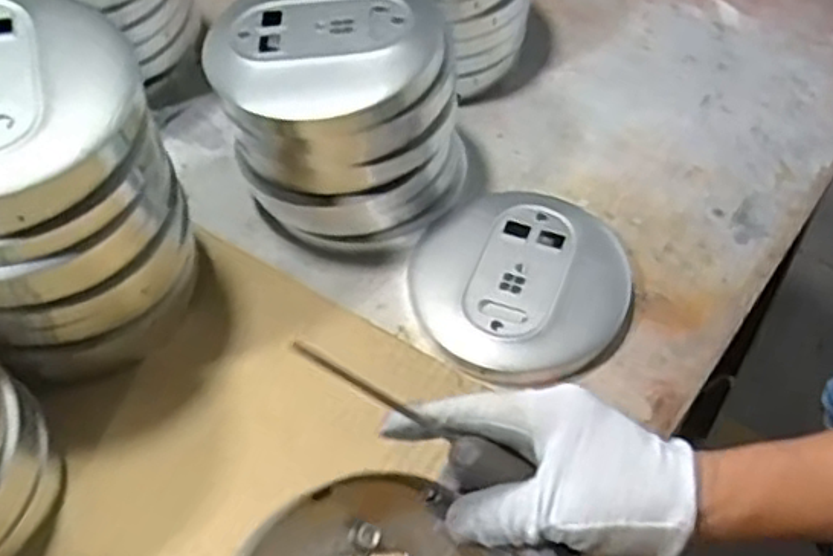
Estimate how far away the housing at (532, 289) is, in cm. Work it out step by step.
Edge pixels: (406, 288), (633, 288)
Physical size ≈ 14.1 cm
Apparent size = 633 - 406 = 227 px
Focal length ≈ 880 px
Depth = focal length * physical size / apparent size = 880 * 14.1 / 227 = 54.7 cm
